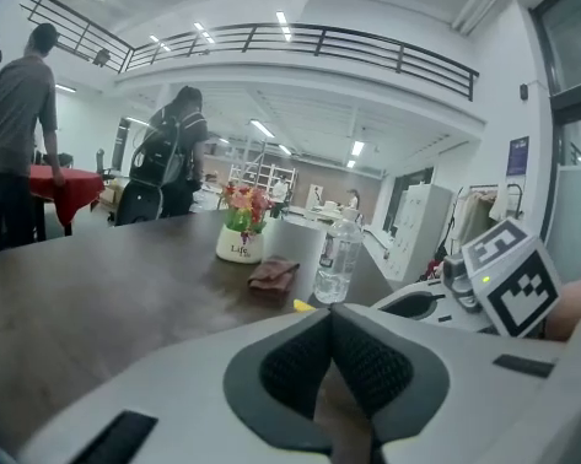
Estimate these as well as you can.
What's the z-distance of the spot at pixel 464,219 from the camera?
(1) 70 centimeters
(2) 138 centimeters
2
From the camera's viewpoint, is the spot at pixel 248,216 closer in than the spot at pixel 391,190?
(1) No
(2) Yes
2
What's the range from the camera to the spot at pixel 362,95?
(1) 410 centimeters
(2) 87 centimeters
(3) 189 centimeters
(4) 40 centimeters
3
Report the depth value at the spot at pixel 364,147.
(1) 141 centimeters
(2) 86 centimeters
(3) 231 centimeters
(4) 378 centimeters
4
